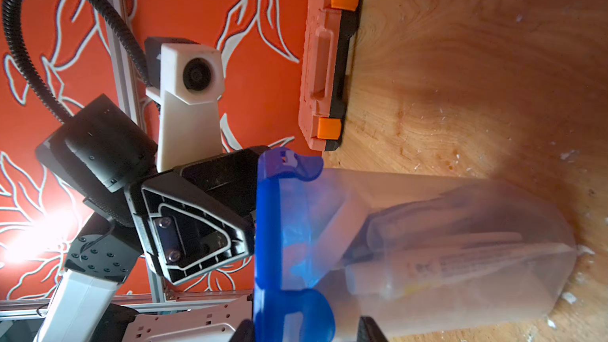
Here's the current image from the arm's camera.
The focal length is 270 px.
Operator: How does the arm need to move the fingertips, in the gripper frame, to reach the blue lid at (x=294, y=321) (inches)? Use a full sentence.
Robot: In gripper coordinates, the offset from the fingertips to the blue lid at (x=294, y=321) is 0.2 in to the left, 0.4 in up and 0.1 in back.
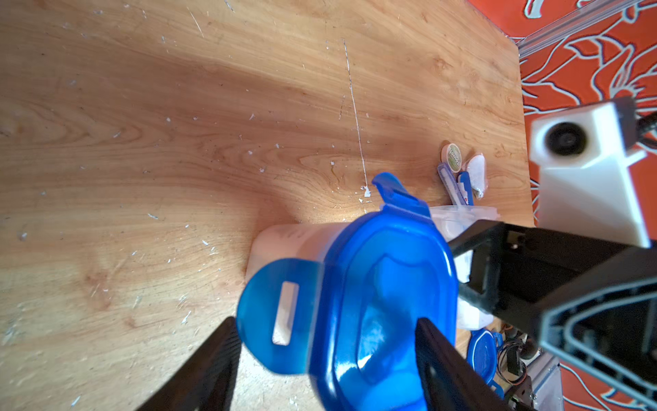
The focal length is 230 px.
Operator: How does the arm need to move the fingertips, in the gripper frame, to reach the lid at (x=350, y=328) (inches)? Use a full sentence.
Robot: In gripper coordinates, the offset from the fingertips to the lid at (x=350, y=328) is 0.3 in to the right, 0.2 in up and 0.1 in back.
